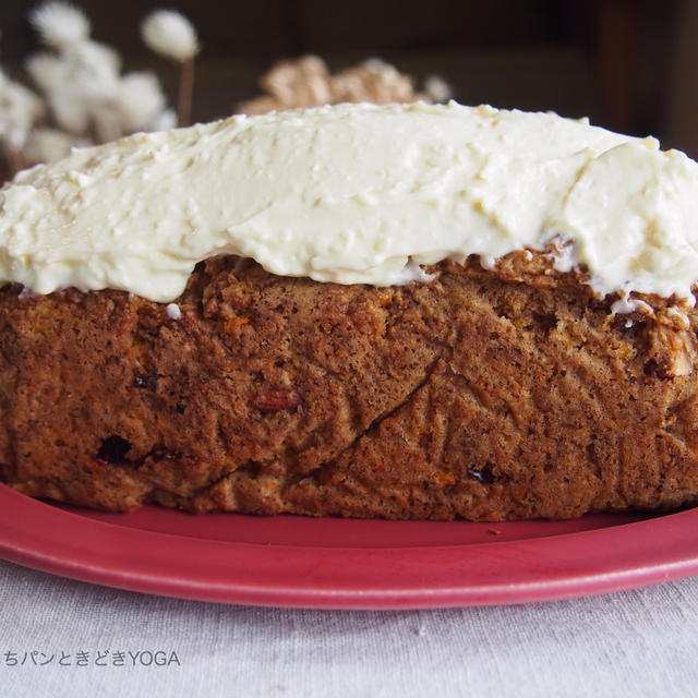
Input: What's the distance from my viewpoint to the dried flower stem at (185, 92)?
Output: ~420 mm
